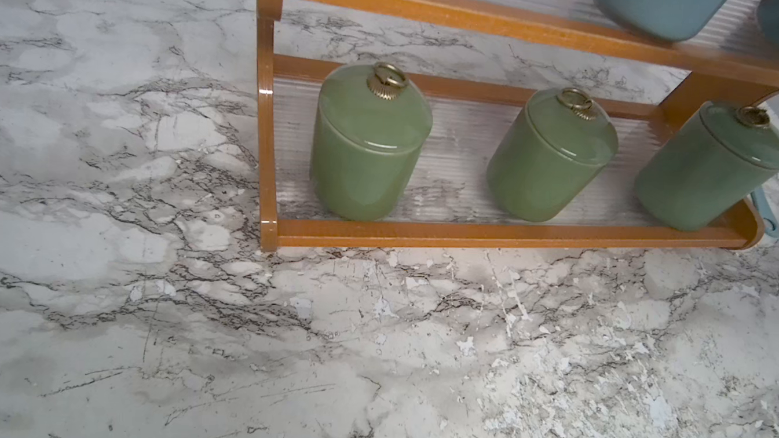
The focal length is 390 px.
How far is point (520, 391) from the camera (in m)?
0.284
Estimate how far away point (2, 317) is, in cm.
22.5
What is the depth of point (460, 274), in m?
0.318
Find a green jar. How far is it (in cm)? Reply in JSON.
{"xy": [372, 127], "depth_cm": 23.2}
